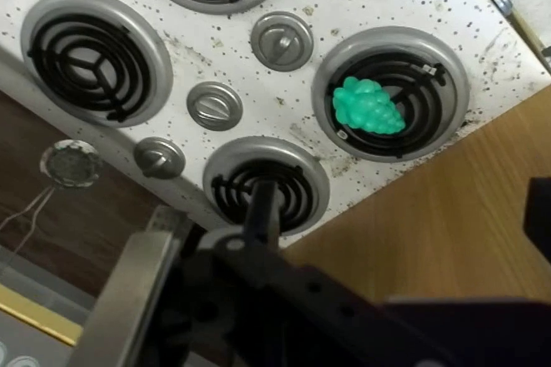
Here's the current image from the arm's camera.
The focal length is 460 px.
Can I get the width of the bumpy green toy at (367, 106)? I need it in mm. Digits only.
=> 55
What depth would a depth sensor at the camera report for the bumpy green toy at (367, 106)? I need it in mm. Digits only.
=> 343
